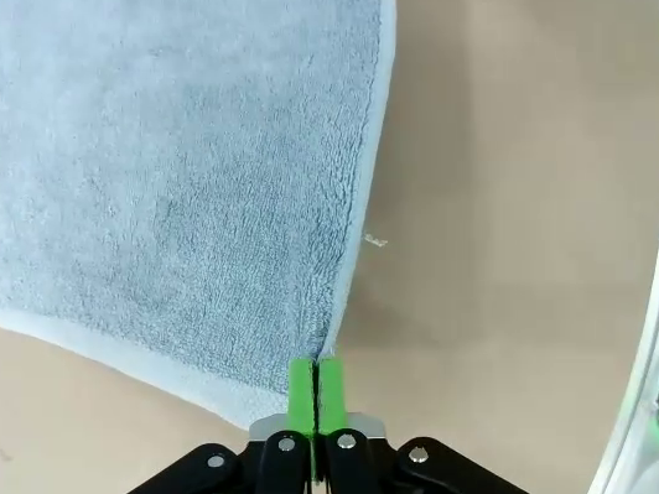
Estimate the true distance between pixel column 488, row 251 and pixel column 61, row 198.
A. 249 mm
B. 126 mm
C. 177 mm
D. 349 mm
Answer:
A.
Can you measure pixel column 451, row 268 to pixel column 532, row 98?
A. 54 mm
B. 184 mm
C. 100 mm
Answer:
C.
Does the gap between the lens and pixel column 488, row 251 exceed 100 mm?
A. No
B. Yes
Answer:
B.
Between pixel column 592, row 313 and pixel column 34, row 467, which is nearer the lens?
A. pixel column 34, row 467
B. pixel column 592, row 313
Answer:
B.
